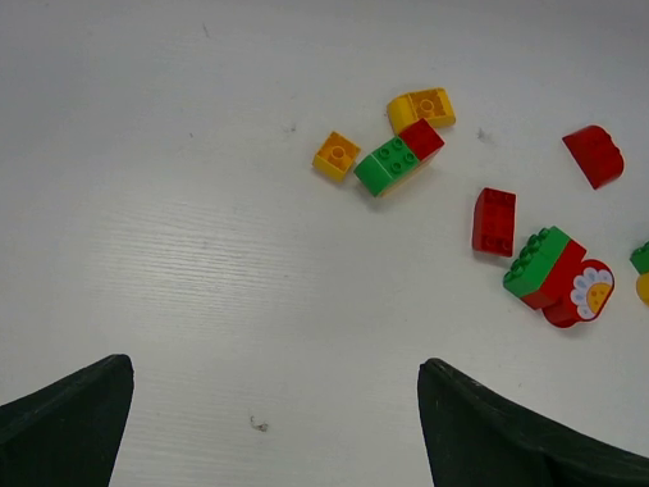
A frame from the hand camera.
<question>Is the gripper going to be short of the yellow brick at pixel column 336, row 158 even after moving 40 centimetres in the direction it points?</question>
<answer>no</answer>
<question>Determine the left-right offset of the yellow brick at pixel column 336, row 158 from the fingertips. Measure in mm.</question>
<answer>About 45 millimetres to the right.</answer>
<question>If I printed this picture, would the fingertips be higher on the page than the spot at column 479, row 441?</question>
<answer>Yes.</answer>
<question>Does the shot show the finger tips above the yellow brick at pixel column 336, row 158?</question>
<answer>No.</answer>
